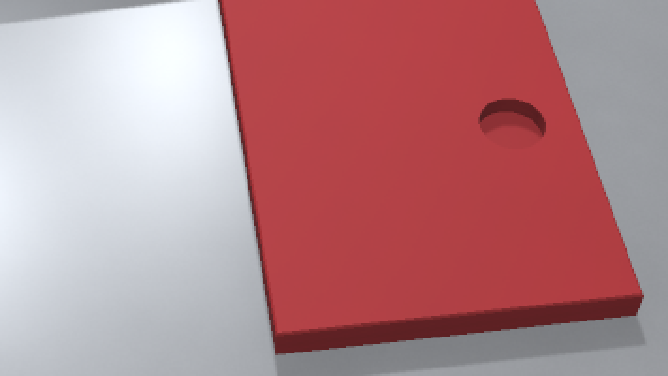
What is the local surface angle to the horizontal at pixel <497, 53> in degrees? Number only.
0
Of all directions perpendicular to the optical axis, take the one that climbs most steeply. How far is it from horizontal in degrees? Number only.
39
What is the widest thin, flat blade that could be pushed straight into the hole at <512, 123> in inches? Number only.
0.7
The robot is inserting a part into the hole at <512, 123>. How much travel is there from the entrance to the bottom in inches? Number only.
0.2
